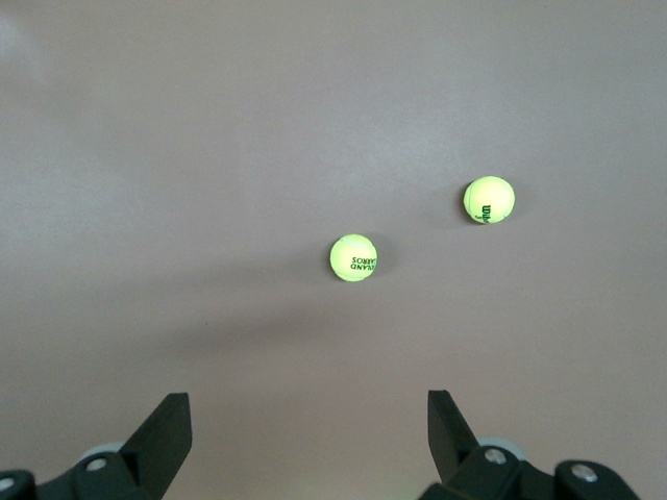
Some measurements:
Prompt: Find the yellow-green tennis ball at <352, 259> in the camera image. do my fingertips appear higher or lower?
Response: The fingertips are lower in the camera image.

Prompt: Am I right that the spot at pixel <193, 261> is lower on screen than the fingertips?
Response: No.

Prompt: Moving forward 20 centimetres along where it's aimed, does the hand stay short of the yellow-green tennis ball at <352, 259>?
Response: Yes

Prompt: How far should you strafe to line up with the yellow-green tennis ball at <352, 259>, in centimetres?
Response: Should be 3.8 centimetres to the right.

